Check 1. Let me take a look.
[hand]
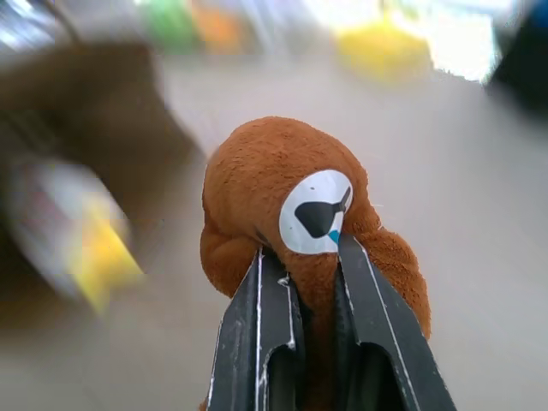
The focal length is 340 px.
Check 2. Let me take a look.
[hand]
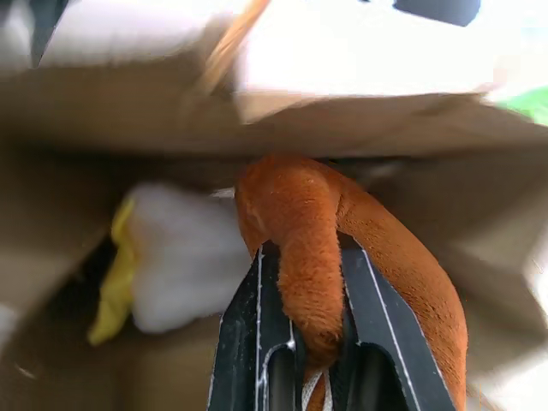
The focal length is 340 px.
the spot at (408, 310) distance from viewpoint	6.2 cm
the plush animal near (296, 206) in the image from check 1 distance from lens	7.2 cm
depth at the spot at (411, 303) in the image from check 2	8.4 cm
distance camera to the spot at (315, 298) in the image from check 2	6.1 cm
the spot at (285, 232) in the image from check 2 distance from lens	7.6 cm
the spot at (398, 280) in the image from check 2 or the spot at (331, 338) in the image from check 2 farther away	The spot at (398, 280) in the image from check 2
